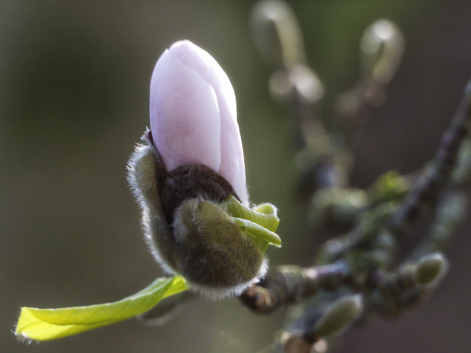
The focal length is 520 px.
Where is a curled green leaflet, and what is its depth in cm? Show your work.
Pixel: (94, 312)
Opposite edges: (14, 332), (187, 287)
Size in the image = sqrt((187 - 14)^2 + (332 - 287)^2) = 179 px
Actual size: about 4.4 cm
Distance from the camera = focal length * actual size / size in the image = 520 * 4.4 / 179 = 12.8 cm
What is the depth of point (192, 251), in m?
0.123
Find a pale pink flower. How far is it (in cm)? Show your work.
Pixel: (195, 114)
Opposite edges: (170, 47), (246, 204)
Size in the image = sqrt((246 - 170)^2 + (204 - 47)^2) = 174 px
Actual size: about 3.8 cm
Distance from the camera = focal length * actual size / size in the image = 520 * 3.8 / 174 = 11.4 cm
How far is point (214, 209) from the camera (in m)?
0.118
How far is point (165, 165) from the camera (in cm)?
12.2
